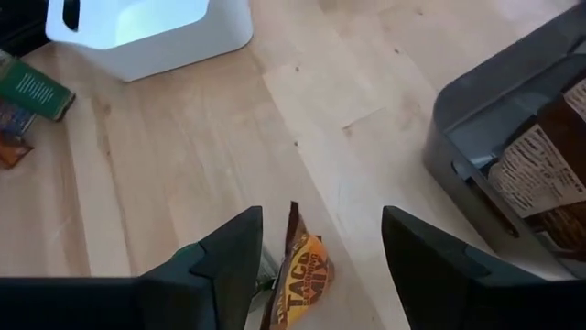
Q1. Judging from the image, how far is the brown packet seen at 536,174 from the dark grey bin seen at 476,127?
A) 9.3 centimeters
B) 6.3 centimeters
C) 13.6 centimeters
A1. A

Q2. what is distance of the dark grey bin seen at 476,127 to the camera
A) 7.9 centimeters
B) 24.2 centimeters
C) 13.8 centimeters
D) 4.5 centimeters
A2. B

Q3. Which is at less depth: the spot at pixel 79,137 or the brown packet seen at 536,174?
A) the brown packet seen at 536,174
B) the spot at pixel 79,137
A3. A

Q4. What's the as-the-crow-flies distance from the spot at pixel 138,27 to the spot at pixel 62,241?
A) 26.9 centimeters
B) 39.9 centimeters
C) 59.2 centimeters
A4. A

Q5. Need depth of the spot at pixel 235,211 from the camera.
A) 13.4 centimeters
B) 27.9 centimeters
A5. B

